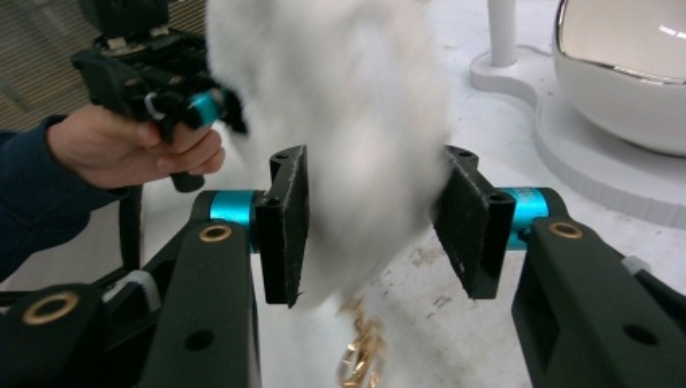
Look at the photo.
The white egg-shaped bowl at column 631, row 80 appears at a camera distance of 14.5 cm.
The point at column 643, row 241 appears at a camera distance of 16.5 cm.
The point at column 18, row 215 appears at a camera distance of 28.1 cm.
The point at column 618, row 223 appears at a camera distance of 17.6 cm.
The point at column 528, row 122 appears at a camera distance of 25.7 cm.
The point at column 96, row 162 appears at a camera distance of 27.2 cm.
